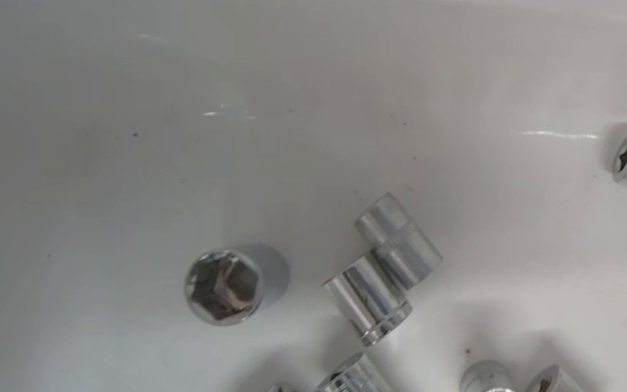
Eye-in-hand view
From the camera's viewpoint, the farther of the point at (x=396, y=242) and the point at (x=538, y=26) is the point at (x=396, y=242).
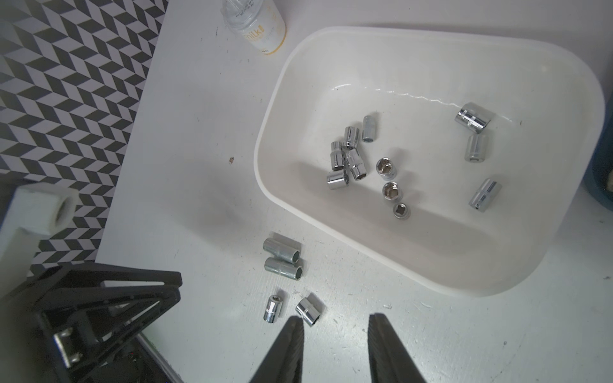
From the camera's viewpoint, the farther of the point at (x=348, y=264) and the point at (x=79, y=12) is the point at (x=79, y=12).
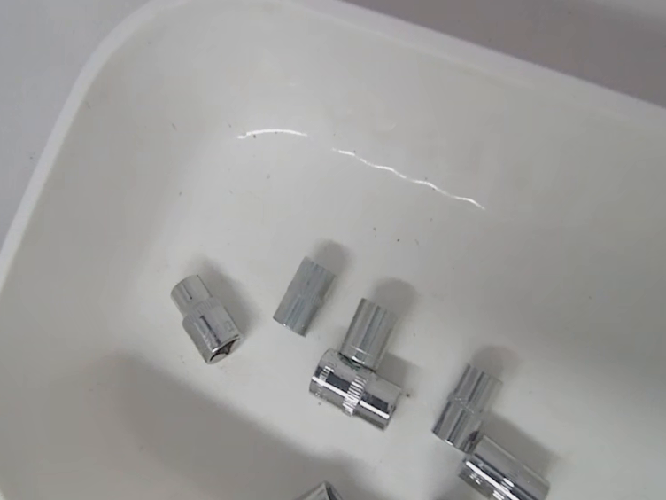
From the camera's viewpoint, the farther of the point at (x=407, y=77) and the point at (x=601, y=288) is the point at (x=601, y=288).
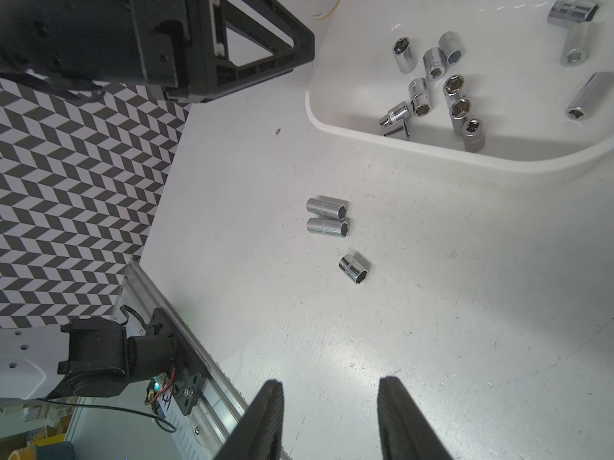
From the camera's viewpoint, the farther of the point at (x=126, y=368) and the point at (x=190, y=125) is the point at (x=190, y=125).
